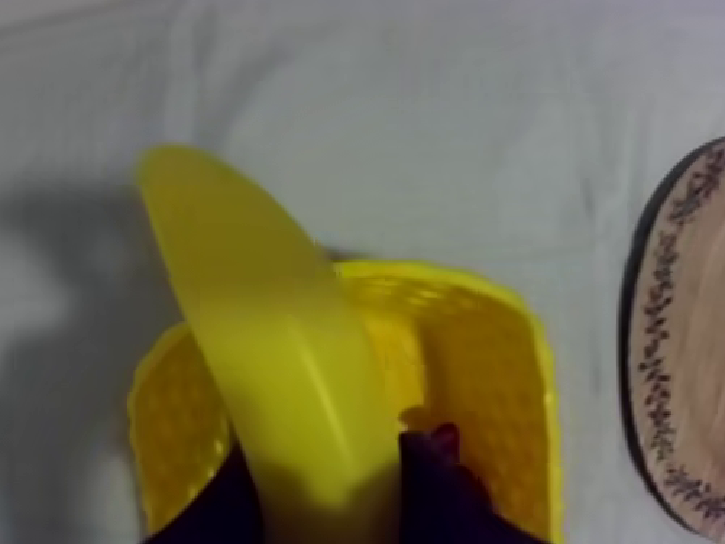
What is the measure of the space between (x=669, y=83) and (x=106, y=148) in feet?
1.311

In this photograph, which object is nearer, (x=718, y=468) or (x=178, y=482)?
(x=178, y=482)

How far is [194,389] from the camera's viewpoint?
24.6 cm

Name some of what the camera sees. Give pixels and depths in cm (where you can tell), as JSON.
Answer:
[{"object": "cloth", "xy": [408, 132], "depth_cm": 34.4}, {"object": "banana", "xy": [264, 362]}, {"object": "yellow basket", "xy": [511, 378], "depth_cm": 24.8}]

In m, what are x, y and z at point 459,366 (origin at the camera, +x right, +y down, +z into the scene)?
(0.053, 0.051, 0.300)

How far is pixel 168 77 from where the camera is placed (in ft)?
1.135

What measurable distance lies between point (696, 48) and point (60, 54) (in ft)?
1.569

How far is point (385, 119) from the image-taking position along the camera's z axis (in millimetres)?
345

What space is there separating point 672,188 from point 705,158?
37 millimetres

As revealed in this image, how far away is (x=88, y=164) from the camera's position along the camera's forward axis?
13.50 inches

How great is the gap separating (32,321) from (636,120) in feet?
1.446

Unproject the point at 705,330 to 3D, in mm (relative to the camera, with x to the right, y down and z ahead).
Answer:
(240, 40, 336)

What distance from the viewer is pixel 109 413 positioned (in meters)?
0.337

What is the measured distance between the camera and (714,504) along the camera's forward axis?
1.064 ft

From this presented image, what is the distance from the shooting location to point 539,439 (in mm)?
233

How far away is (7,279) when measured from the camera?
0.340 metres

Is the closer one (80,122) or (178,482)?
(178,482)

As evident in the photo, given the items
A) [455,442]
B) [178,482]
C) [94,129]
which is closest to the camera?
[178,482]
